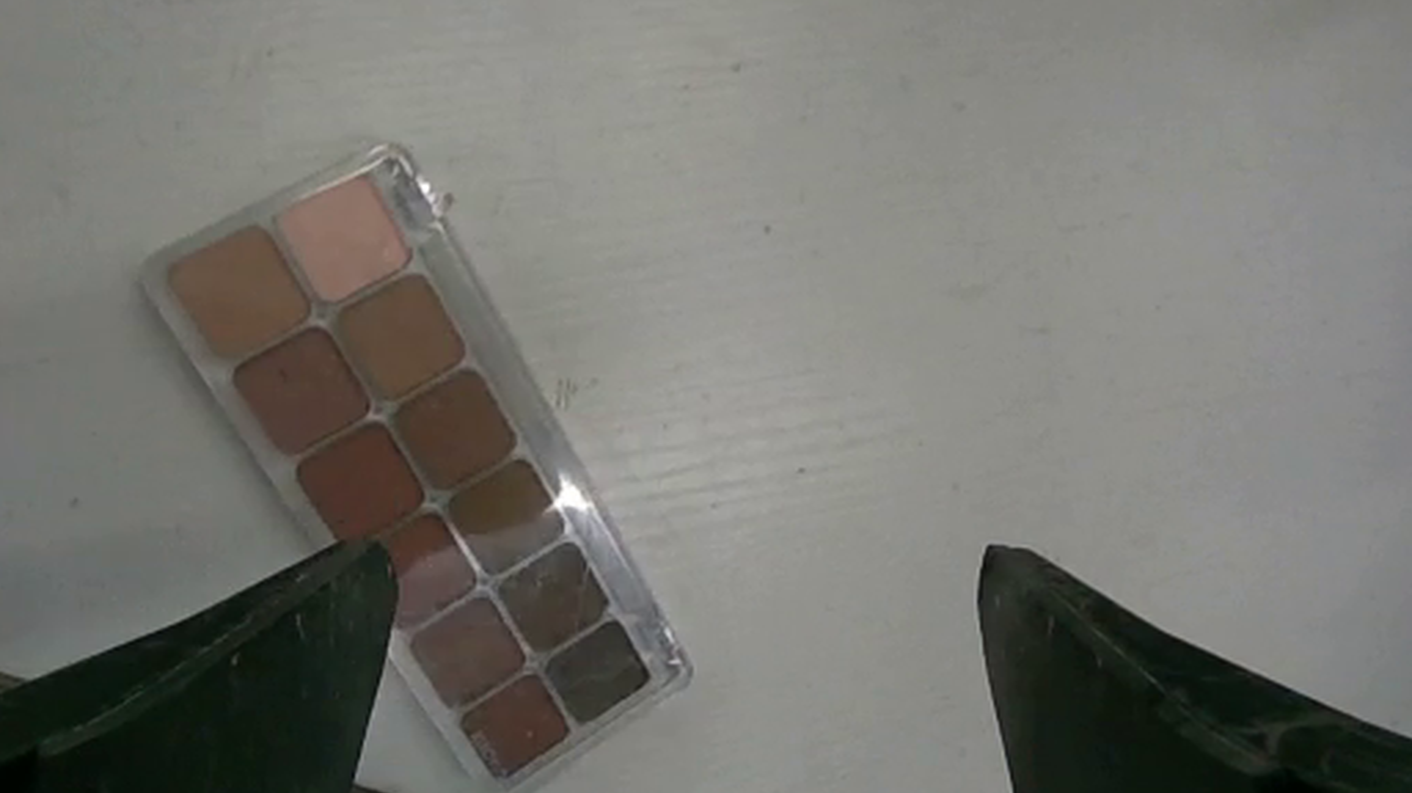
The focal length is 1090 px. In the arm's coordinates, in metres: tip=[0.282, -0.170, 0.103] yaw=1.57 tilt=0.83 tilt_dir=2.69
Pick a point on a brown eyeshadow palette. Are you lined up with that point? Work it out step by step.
Brown eyeshadow palette: pixel (411, 463)
Spot straight below the gripper: (526, 468)
Gap right in the picture ≈ -0.023 m
Gap up in the picture ≈ 0.003 m
Picture right, in the arm's axes = (cos(yaw), sin(yaw)) = (cos(1.57), sin(1.57)) = (0.001, 1.000)
Picture up, in the arm's axes = (-sin(yaw), cos(yaw)) = (-1.000, 0.001)
Move = gap right × picture right + gap up × picture up = -0.023 × (0.001, 1.000) + 0.003 × (-1.000, 0.001) = (-0.003, -0.023) m
Goal = tip + move = (0.282, -0.170) + (-0.003, -0.023) = (0.279, -0.193) m
Distance to move = √((-0.003)² + (-0.023)²) = 0.023 m
Lined up (within 0.02 m)? 0.023 ≥ 0.02, so no
